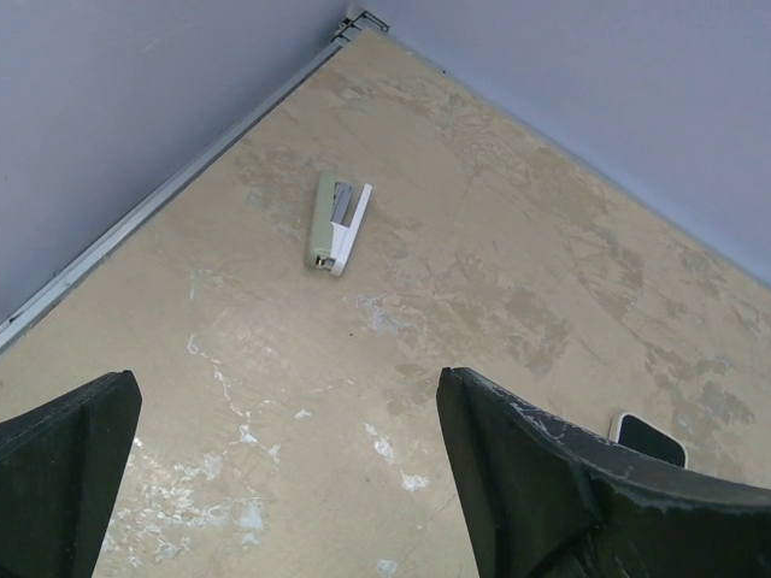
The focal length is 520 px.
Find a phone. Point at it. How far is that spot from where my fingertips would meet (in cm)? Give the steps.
Where the fingertips would meet: pixel (290, 381), depth ≈ 14.8 cm
Phone: pixel (637, 434), depth ≈ 47.5 cm
Ahead = object depth - fingertip depth = 47.5 - 14.8 = 32.7 cm
Right of the fingertips ≈ 30.4 cm
Down from the fingertips ≈ 10.5 cm
Straight-line distance = √(ahead² + right² + down²) = √(32.7² + 30.4² + 10.5²) = 45.9 cm
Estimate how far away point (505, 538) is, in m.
0.103
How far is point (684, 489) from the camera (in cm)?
6.3
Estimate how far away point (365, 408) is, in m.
0.441
